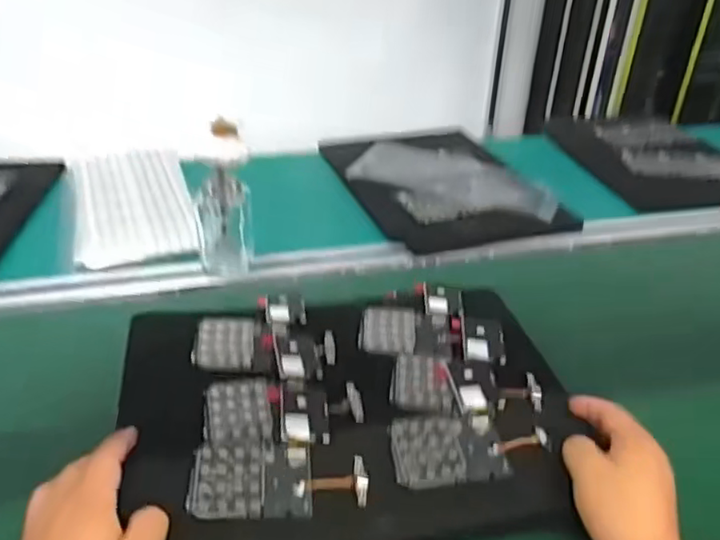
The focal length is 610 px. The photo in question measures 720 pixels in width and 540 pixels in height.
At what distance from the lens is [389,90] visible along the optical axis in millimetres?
2275

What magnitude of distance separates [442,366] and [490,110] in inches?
77.29

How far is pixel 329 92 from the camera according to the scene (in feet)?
7.487

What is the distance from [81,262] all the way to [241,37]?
1725mm

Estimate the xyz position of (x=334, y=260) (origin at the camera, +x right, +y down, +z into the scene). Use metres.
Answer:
(-0.029, -0.011, 0.709)

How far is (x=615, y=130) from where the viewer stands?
1053 mm

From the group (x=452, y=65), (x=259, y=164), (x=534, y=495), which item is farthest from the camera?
(x=452, y=65)

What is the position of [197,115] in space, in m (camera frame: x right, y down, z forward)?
(-0.608, -0.577, 2.278)

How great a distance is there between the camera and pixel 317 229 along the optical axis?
3.787 ft

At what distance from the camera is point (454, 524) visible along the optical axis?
0.403m

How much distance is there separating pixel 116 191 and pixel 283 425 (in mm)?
469

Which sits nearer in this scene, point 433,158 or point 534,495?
point 534,495

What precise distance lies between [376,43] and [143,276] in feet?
5.813

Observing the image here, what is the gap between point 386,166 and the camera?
2.981ft

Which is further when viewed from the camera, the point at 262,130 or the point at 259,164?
the point at 262,130

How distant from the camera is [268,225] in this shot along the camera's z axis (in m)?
1.159

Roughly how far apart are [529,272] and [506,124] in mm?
1698

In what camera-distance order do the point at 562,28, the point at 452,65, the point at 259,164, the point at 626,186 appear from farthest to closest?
1. the point at 452,65
2. the point at 562,28
3. the point at 259,164
4. the point at 626,186

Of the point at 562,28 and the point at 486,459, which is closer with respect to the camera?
the point at 486,459

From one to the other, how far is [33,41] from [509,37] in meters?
1.637

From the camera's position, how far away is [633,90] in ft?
6.300

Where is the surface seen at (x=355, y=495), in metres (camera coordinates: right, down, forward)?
(-0.003, 0.152, 0.410)

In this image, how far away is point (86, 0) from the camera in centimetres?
201.5
